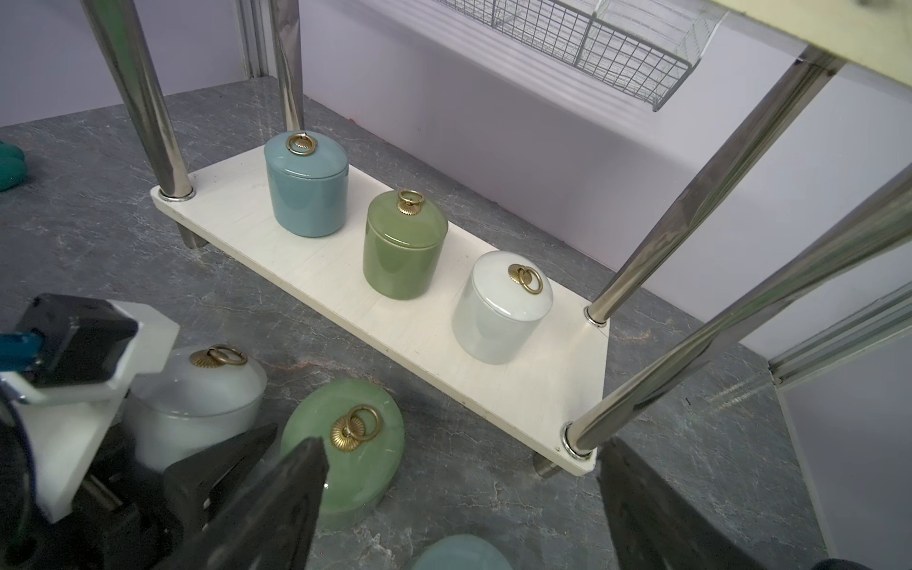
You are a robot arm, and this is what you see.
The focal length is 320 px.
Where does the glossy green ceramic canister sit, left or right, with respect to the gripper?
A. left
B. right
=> A
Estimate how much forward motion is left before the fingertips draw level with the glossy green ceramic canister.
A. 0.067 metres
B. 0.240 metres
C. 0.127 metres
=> A
